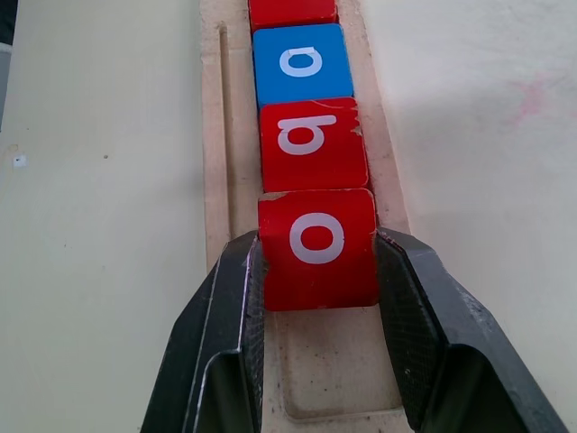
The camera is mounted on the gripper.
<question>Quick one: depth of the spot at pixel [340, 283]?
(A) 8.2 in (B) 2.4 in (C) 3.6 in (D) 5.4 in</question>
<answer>C</answer>
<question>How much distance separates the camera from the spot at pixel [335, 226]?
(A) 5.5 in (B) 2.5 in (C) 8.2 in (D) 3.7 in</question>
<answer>D</answer>
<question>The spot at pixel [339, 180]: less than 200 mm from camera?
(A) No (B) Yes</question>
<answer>B</answer>
